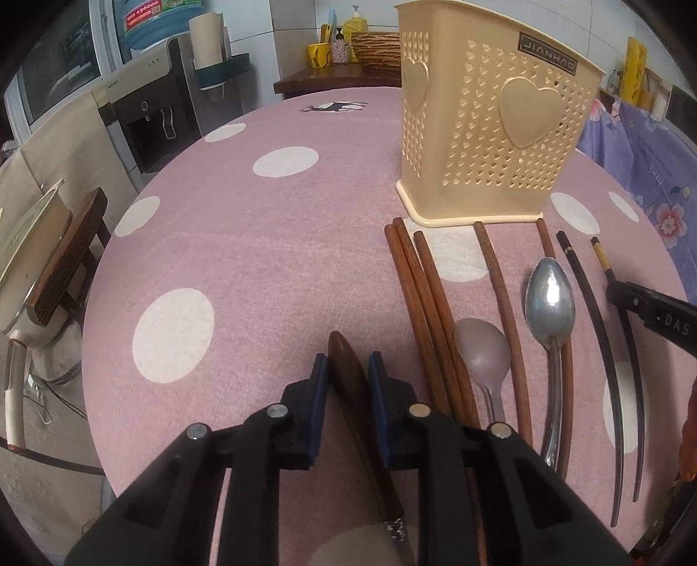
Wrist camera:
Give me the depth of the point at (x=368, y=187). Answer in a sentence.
The point at (x=368, y=187) sits about 214mm away.
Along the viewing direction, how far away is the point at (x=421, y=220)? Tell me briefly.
Somewhere near 183mm.
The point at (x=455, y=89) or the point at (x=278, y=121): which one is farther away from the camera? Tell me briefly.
The point at (x=278, y=121), I'd say.
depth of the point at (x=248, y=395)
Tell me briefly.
Approximately 122mm.
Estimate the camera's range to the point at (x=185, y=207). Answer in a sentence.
The point at (x=185, y=207) sits about 220mm away.
